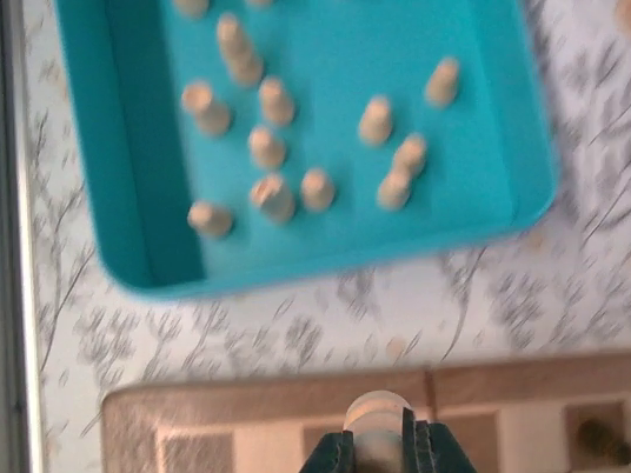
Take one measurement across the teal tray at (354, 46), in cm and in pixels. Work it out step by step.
Real size ≈ 18.7 cm
Edges: (81, 151), (537, 77)
Size in pixels = sqrt((537 - 81)^2 + (151 - 77)^2) = 462 px
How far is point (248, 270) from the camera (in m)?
0.25
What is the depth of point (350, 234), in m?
0.25
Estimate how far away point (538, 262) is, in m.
0.26
